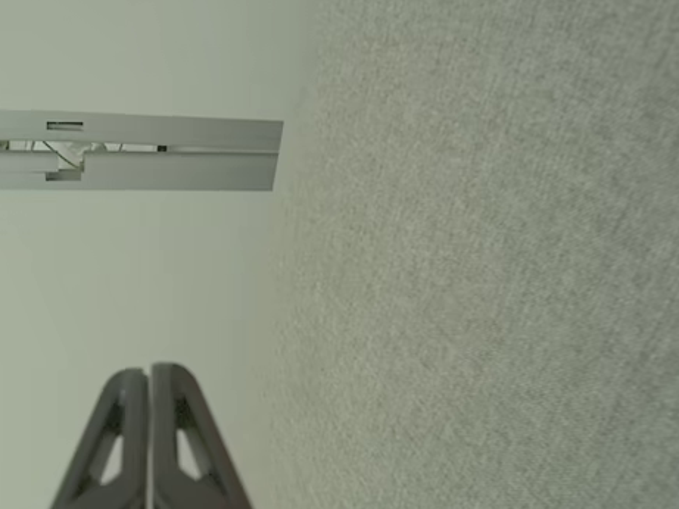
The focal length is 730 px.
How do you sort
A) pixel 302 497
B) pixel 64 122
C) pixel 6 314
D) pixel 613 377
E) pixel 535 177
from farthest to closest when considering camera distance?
pixel 6 314
pixel 64 122
pixel 302 497
pixel 535 177
pixel 613 377

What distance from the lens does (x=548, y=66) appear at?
0.698 ft

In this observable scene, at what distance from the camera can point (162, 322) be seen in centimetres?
81.8

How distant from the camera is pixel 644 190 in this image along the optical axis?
7.21 inches

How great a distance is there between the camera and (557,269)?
8.03 inches

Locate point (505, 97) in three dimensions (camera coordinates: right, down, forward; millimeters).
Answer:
(43, -42, 227)

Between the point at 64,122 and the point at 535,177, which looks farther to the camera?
the point at 64,122

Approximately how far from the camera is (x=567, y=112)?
205 mm

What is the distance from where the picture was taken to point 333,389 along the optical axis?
0.317m

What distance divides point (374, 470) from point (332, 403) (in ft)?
0.149

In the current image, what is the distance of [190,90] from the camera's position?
710mm

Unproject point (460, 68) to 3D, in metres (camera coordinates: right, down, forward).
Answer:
(0.034, -0.056, 0.248)

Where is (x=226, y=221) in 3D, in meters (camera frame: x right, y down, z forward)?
(-0.119, -0.036, 0.785)

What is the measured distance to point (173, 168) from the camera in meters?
0.742

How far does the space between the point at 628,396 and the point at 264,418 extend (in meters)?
0.245

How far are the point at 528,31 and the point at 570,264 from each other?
0.065 m

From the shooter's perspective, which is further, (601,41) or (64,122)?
(64,122)

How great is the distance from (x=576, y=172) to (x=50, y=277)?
0.657 metres

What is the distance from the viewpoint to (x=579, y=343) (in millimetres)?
195

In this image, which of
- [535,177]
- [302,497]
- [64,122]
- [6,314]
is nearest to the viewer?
[535,177]

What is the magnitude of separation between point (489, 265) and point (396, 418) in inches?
2.74

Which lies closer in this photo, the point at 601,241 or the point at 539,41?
the point at 601,241

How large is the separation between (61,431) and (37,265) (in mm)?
234
